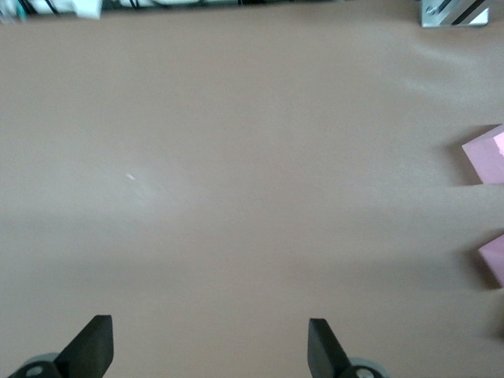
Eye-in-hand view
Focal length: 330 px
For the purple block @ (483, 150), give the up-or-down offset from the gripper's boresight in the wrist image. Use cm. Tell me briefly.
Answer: Around 11.4 cm up, I think.
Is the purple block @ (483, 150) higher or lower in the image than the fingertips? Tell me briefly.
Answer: In the image, the purple block @ (483, 150) appears higher than the fingertips.
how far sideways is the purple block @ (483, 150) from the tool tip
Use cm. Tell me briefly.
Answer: Maybe 32.3 cm to the right.
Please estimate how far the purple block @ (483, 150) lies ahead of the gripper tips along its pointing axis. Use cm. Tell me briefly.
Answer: Looks like 25.8 cm.
